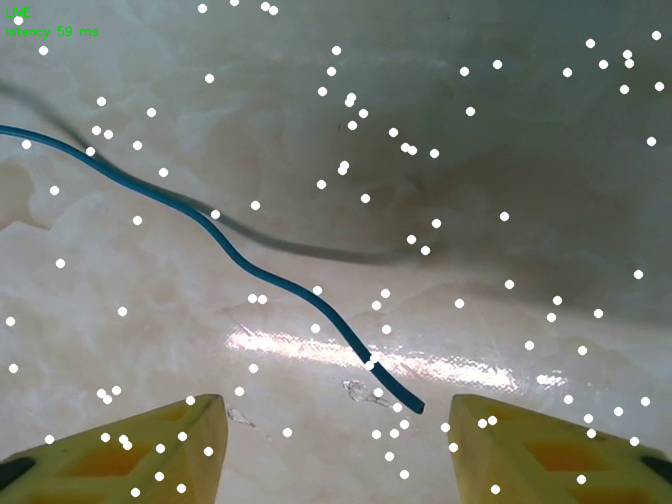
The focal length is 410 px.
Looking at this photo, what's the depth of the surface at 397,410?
About 139 mm
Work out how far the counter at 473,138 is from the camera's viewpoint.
About 111 mm
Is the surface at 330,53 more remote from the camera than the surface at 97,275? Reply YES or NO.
NO
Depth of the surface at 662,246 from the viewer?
About 105 mm
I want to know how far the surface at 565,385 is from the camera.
About 121 mm
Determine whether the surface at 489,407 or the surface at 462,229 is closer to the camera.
The surface at 489,407
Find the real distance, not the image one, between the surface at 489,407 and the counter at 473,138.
About 69 mm
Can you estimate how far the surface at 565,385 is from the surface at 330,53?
About 118 mm
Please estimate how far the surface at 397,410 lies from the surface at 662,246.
About 90 mm
